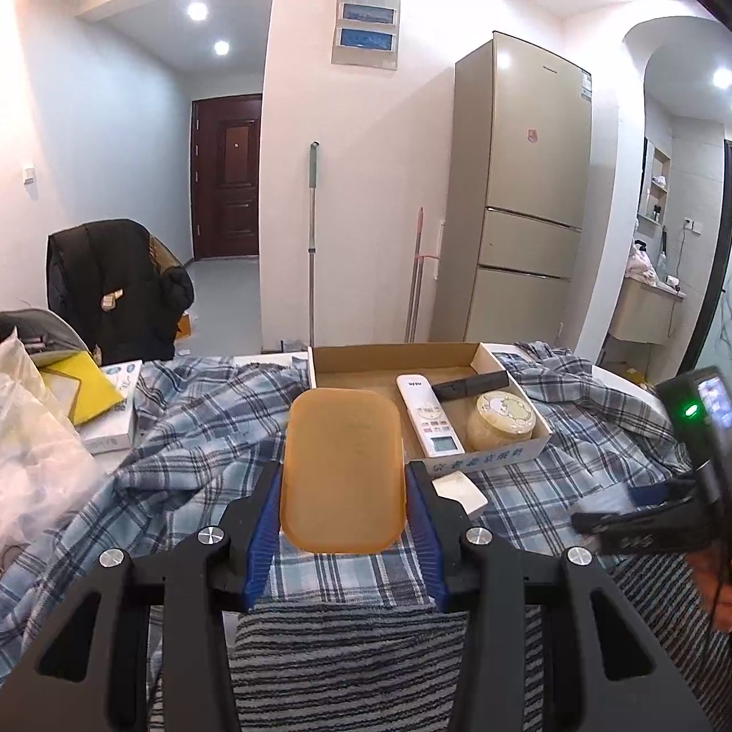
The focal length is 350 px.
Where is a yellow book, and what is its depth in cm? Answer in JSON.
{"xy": [86, 381], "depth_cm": 35.5}
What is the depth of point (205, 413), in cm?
35.0
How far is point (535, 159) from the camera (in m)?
1.029
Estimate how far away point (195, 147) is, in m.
3.247
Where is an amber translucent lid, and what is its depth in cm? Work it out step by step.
Pixel: (345, 473)
Opposite edges: (282, 470), (404, 472)
Apparent span = √((404 − 282)² + (472 − 470)²) = 122 px
Actual span ≈ 4.0 cm
Depth = focal length × actual span ÷ apparent span = 350 × 4.0 ÷ 122 = 11.5 cm
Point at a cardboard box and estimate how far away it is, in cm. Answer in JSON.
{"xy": [491, 456], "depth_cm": 31.2}
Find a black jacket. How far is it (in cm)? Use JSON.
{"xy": [114, 288], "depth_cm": 113.5}
